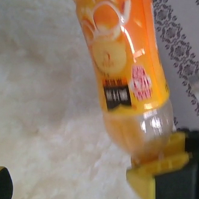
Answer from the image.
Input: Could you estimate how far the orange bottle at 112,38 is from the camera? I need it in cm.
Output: 16.3 cm
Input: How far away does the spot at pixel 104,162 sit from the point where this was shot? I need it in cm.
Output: 41.2 cm
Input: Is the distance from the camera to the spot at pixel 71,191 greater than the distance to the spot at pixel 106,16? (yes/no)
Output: Yes
